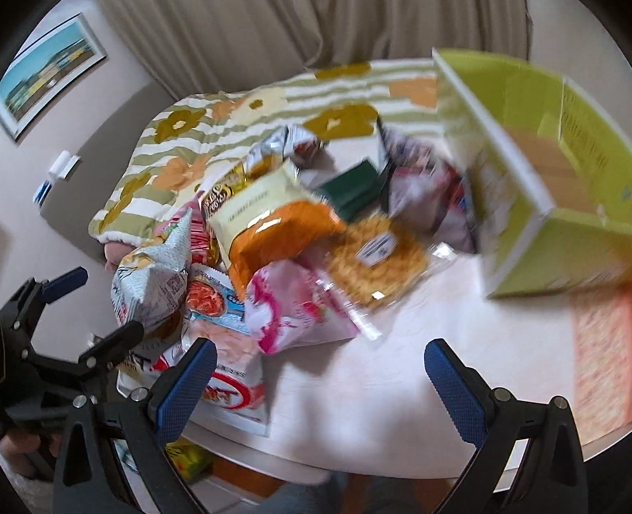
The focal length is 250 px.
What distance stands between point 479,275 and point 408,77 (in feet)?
2.95

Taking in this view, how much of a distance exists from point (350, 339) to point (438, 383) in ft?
0.38

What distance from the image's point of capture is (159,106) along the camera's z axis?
1.06 metres

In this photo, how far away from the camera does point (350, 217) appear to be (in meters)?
0.22

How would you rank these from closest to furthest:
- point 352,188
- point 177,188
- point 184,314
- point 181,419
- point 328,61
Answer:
point 181,419, point 184,314, point 352,188, point 177,188, point 328,61

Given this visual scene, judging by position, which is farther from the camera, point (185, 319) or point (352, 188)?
point (352, 188)

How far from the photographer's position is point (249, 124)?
2.730 feet

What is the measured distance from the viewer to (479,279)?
18.4 centimetres

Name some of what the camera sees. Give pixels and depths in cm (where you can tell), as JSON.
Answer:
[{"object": "green cardboard box", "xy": [560, 165]}, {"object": "table", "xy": [399, 378], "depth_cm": 17.1}]

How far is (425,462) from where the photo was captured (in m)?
0.13

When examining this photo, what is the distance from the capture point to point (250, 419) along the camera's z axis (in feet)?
0.61

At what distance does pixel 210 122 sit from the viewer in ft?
3.15

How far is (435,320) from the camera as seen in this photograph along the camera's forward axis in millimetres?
183

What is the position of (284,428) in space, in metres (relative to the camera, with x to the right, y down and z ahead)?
(-0.028, 0.151, 0.178)

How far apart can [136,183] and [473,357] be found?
109.3 centimetres

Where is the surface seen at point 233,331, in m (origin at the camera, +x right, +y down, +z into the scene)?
(-0.068, 0.061, 0.187)

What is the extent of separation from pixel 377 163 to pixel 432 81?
2.394 ft

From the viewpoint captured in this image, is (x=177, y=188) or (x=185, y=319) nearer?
(x=185, y=319)
